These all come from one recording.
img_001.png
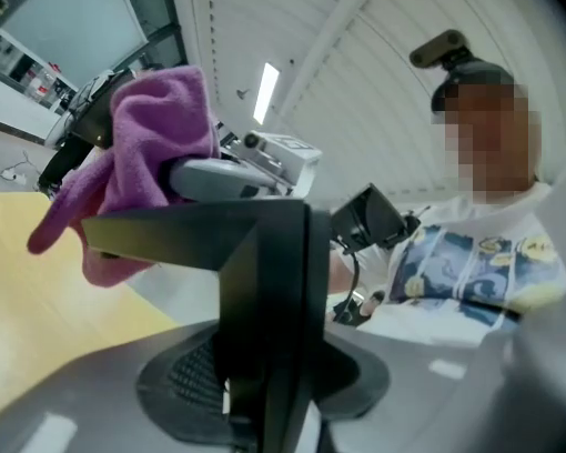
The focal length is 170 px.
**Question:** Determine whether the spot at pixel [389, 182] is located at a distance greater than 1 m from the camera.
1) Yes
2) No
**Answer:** 1) Yes

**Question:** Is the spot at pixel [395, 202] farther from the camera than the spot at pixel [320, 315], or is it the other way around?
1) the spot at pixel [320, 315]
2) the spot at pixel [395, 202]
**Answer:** 2) the spot at pixel [395, 202]

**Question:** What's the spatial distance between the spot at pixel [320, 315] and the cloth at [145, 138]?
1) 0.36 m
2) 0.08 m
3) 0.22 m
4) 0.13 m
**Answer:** 4) 0.13 m

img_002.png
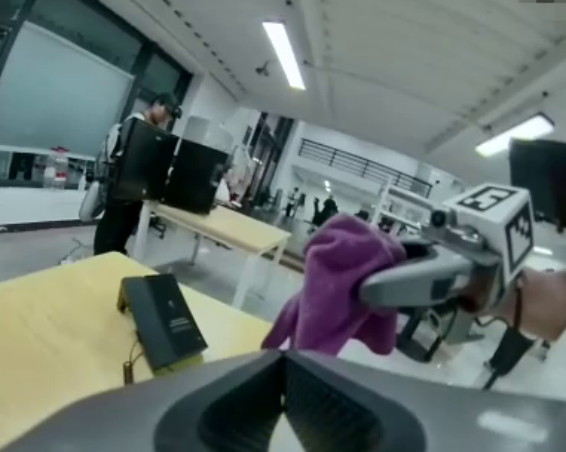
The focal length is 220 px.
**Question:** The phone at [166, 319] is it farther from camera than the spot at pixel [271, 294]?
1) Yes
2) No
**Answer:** 2) No

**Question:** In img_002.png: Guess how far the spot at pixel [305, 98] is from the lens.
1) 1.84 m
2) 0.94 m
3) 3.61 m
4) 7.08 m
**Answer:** 3) 3.61 m

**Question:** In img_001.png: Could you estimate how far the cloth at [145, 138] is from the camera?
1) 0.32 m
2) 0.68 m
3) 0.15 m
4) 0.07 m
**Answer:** 4) 0.07 m

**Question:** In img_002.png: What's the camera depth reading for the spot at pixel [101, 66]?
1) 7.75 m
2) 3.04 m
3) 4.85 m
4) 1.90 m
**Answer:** 4) 1.90 m

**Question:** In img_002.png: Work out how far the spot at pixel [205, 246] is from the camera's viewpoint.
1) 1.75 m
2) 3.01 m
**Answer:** 2) 3.01 m

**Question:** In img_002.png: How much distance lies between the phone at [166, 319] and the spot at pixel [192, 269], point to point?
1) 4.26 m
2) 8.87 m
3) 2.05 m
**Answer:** 3) 2.05 m

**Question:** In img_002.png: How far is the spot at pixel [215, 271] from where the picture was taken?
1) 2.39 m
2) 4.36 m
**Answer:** 1) 2.39 m

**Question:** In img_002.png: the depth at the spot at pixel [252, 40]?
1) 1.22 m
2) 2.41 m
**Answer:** 2) 2.41 m

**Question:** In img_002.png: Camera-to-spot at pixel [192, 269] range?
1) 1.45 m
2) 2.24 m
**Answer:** 2) 2.24 m

